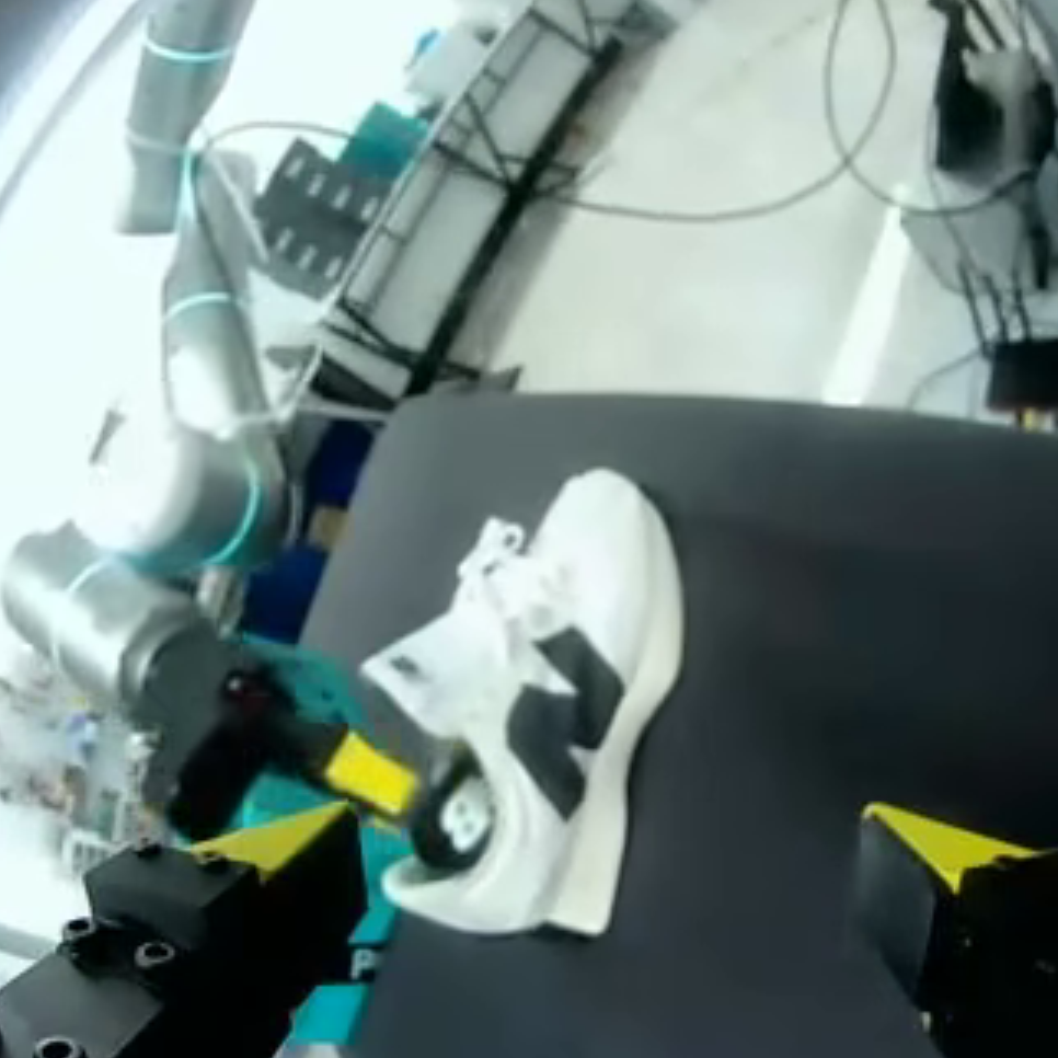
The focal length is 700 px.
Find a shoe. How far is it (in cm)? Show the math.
Position in the image: (550, 668)
Opposite edges: (376, 657), (642, 730)
Apparent size = √((642 − 376)² + (730 − 657)²) = 276 px
Real size ≈ 15.0 cm
Depth = focal length × real size ÷ apparent size = 700 × 15.0 ÷ 276 = 38.0 cm
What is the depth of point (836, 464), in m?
0.36
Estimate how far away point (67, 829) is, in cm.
257.8
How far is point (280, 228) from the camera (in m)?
2.35
